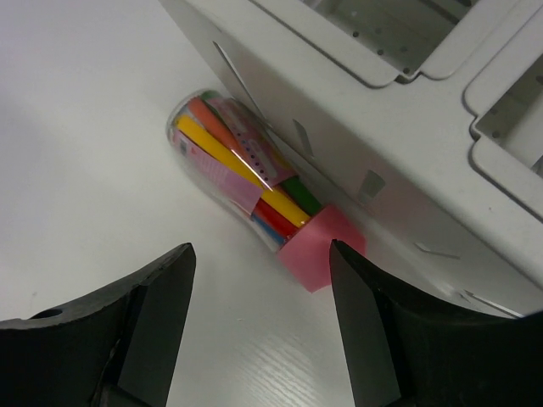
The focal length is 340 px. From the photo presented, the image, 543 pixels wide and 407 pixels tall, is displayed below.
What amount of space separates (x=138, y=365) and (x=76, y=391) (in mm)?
25

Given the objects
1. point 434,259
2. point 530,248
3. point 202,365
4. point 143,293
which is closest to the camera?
point 530,248

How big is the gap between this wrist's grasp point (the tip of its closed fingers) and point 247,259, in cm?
6.4

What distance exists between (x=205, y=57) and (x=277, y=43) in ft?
0.221

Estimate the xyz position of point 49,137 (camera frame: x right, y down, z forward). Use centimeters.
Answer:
(-16.9, -5.2, 25.1)

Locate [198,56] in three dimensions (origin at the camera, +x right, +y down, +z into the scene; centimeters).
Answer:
(-5.2, -10.3, 23.0)

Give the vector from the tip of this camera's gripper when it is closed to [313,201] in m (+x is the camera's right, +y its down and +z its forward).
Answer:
(0.025, -0.021, 0.019)

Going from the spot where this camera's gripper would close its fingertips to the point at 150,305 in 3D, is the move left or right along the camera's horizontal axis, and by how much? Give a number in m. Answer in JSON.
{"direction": "left", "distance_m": 0.030}

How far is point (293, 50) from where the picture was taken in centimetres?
8.0

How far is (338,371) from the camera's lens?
0.633ft

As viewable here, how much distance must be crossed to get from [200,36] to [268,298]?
149 mm

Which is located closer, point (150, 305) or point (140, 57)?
point (150, 305)

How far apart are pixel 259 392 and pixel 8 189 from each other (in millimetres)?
238

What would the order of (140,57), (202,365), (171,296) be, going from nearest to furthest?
(171,296)
(202,365)
(140,57)

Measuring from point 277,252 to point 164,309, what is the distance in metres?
0.079

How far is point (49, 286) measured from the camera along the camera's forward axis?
24.0 cm

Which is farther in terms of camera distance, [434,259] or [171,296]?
[434,259]

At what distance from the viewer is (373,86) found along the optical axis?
0.247ft

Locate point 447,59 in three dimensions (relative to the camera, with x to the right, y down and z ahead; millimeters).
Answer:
(38, -32, 73)

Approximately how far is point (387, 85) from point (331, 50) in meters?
0.015

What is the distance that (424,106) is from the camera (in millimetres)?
73

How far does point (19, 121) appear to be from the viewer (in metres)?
0.258

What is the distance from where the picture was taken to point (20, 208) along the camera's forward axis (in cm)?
25.1

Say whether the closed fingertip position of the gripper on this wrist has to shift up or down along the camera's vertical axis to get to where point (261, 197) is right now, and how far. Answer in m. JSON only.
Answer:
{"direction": "up", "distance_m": 0.023}

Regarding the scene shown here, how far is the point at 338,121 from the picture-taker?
0.080 metres

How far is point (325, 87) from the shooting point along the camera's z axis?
0.078m

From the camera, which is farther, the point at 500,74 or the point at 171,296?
the point at 171,296
